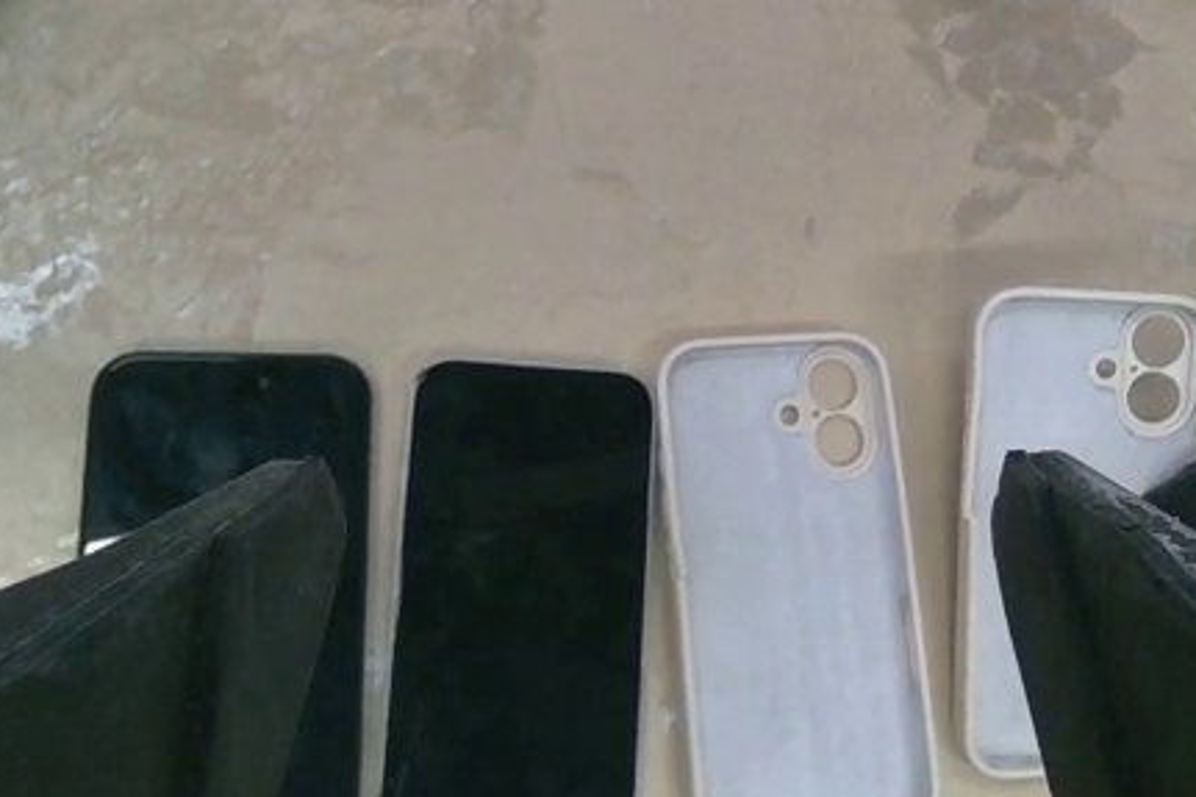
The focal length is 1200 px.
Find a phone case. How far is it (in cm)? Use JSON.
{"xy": [808, 726], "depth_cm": 35.3}
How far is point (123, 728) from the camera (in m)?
0.093
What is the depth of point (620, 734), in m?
0.332
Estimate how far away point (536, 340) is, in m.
0.356
